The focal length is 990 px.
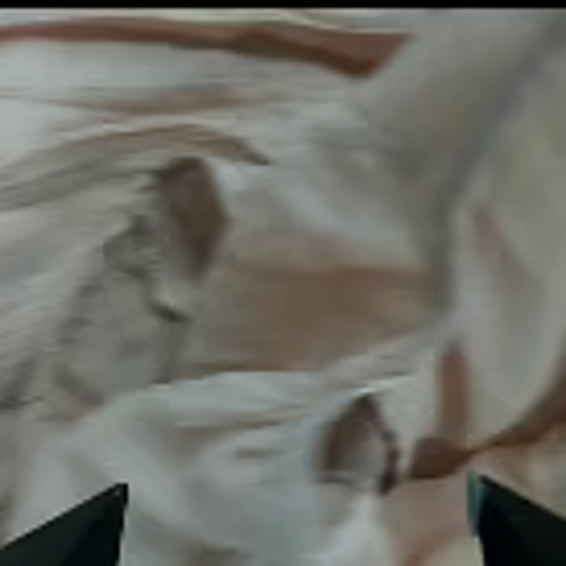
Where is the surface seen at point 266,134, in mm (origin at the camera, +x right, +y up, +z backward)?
(-5, 47, -320)

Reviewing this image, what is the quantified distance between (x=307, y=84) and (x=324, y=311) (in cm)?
7.3

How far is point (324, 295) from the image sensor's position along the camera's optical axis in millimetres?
320

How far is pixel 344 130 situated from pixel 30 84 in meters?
0.10

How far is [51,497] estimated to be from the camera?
0.29 meters

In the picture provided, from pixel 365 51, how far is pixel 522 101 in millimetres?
57

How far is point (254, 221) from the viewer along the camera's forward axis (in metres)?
0.32

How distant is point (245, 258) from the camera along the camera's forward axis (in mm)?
315

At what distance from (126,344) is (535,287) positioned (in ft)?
0.47

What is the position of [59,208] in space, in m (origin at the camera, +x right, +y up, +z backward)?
(-0.066, 0.022, -0.296)

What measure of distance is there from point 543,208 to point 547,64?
0.05 metres

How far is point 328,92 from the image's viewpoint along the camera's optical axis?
1.073 ft

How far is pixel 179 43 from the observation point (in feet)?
1.01

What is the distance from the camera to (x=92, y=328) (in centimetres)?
29.9

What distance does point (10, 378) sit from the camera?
0.956 feet

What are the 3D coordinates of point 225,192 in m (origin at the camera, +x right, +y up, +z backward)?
(-0.018, 0.028, -0.314)

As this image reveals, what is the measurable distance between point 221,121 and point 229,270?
46mm

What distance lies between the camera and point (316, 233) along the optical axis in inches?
12.68
